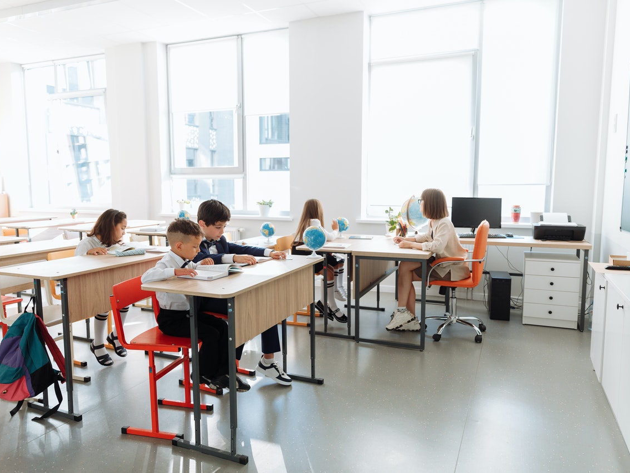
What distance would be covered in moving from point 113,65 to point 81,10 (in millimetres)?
1417

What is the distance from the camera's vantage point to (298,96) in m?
5.57

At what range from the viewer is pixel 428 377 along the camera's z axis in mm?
2968

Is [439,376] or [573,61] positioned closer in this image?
[439,376]

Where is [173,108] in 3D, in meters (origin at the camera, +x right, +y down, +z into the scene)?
(-2.04, -1.83, 6.54)

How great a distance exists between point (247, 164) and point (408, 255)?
11.2ft

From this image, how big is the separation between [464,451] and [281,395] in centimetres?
104

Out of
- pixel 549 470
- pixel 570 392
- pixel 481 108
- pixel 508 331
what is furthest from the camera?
pixel 481 108

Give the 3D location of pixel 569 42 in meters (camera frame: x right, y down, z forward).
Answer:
(2.44, -1.85, 4.48)

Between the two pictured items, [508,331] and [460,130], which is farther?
[460,130]

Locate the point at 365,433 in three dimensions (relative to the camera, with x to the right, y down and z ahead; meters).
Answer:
(0.25, 0.97, 2.27)

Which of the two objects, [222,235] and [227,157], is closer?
[222,235]

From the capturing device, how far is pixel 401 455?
2090 millimetres

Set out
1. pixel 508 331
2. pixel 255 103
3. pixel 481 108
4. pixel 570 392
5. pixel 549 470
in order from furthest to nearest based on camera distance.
1. pixel 255 103
2. pixel 481 108
3. pixel 508 331
4. pixel 570 392
5. pixel 549 470

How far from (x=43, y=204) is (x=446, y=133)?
6739mm

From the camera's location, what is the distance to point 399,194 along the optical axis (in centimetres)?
545

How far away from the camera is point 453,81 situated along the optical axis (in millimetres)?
5134

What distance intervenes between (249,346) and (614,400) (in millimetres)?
2367

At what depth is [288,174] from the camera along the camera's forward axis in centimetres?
601

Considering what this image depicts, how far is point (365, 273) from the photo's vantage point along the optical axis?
3.83 metres

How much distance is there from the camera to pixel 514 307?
186 inches

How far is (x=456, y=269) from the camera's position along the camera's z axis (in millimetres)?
3691

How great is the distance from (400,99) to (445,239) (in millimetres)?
2381
